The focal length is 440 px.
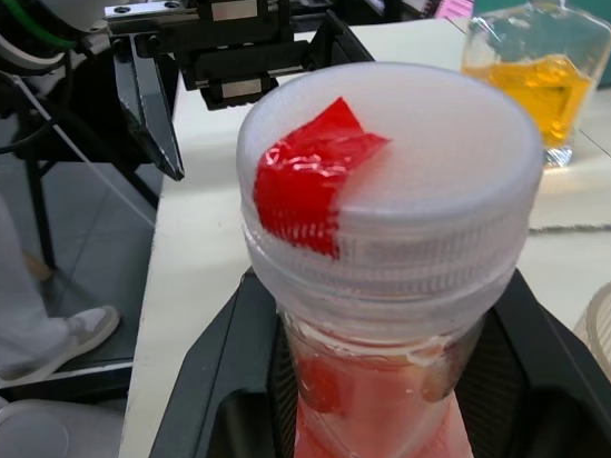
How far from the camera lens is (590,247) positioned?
0.29 metres

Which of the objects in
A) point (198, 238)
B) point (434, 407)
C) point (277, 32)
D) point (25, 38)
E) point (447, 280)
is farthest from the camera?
point (198, 238)

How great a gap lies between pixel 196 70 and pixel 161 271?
0.525 ft

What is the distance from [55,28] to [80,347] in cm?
97.5

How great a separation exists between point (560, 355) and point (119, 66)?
0.18 metres

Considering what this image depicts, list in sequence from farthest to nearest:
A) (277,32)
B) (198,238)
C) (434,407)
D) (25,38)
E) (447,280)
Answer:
(198,238)
(25,38)
(277,32)
(434,407)
(447,280)

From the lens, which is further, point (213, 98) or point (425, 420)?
point (213, 98)

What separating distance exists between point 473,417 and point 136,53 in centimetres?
17.0

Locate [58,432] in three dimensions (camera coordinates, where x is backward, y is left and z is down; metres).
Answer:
(-0.363, 0.201, 0.166)

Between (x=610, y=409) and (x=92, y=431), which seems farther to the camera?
(x=92, y=431)

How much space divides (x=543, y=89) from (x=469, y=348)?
317 mm

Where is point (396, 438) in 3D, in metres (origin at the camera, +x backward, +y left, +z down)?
(-0.075, -0.016, 0.037)

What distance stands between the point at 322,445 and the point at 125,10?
0.554 ft

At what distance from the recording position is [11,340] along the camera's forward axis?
36.67 inches

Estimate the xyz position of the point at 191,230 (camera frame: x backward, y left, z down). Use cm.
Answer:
(-33.2, 8.4, 0.1)

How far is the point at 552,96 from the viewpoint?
31.9 cm

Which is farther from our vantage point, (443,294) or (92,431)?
(92,431)

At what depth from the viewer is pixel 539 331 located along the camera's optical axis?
62mm

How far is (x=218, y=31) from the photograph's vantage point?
179 mm

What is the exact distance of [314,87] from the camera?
6.5cm

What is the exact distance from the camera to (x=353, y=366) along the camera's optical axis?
0.06 m

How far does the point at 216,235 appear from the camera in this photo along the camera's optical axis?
32.8 centimetres

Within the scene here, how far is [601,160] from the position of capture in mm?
368
